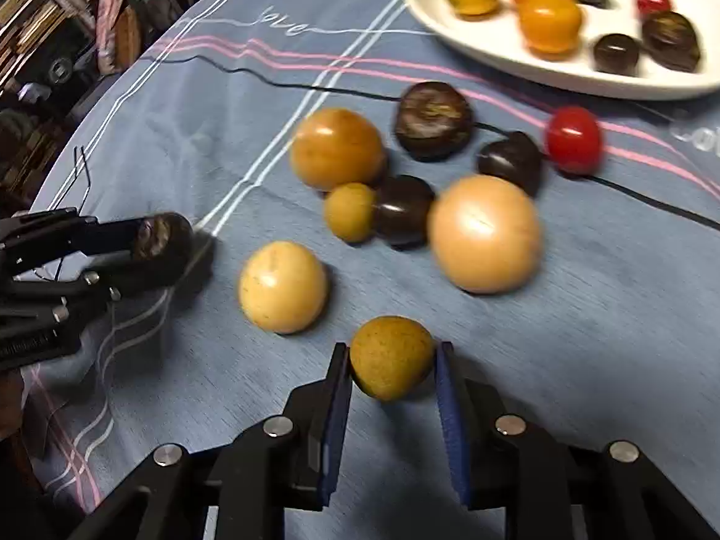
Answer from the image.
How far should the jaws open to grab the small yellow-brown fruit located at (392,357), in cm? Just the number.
2.8
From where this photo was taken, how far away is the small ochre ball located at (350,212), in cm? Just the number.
16.3
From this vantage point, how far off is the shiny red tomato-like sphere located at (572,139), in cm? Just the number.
14.6
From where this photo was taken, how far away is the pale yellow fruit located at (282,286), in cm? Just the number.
14.1
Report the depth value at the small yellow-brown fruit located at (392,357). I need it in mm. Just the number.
112
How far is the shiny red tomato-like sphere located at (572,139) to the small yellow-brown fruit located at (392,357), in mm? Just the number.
118
